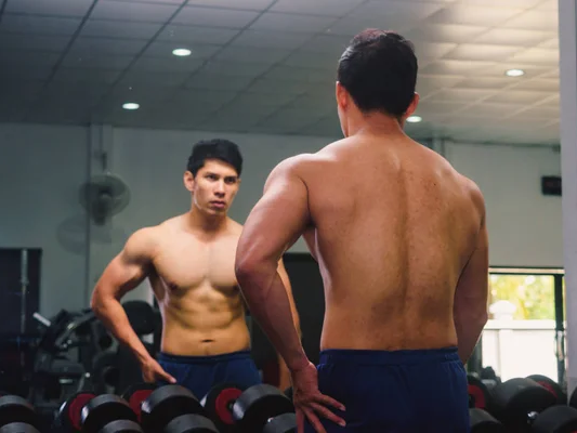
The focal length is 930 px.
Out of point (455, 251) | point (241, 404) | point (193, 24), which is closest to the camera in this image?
point (455, 251)

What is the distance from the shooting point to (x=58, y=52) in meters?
4.57

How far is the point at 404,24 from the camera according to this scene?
15.8 ft

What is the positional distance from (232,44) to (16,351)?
185 cm

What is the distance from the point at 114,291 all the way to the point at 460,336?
207 centimetres

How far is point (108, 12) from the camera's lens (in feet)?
14.8

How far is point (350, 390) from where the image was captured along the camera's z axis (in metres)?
1.76

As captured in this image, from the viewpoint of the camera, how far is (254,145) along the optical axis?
460cm

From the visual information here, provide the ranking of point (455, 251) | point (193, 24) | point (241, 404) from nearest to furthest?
point (455, 251)
point (241, 404)
point (193, 24)

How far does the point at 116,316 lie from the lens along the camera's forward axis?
375 cm

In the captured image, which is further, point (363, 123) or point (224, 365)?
point (224, 365)

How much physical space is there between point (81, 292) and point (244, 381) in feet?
3.81

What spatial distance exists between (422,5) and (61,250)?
7.16ft

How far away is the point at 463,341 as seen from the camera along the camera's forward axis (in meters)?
2.04

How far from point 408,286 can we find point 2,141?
10.4 ft

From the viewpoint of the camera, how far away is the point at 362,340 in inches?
69.9

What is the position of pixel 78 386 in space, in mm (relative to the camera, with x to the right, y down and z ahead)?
(-951, 772, 4192)

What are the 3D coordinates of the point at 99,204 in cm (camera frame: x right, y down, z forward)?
(-94, -6, 458)

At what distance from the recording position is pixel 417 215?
183 centimetres

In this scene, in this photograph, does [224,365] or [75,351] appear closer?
[224,365]

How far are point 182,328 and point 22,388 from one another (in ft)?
3.93

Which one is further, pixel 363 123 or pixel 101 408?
pixel 101 408

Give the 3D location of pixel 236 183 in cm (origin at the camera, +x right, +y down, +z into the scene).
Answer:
(-21, -13, 377)
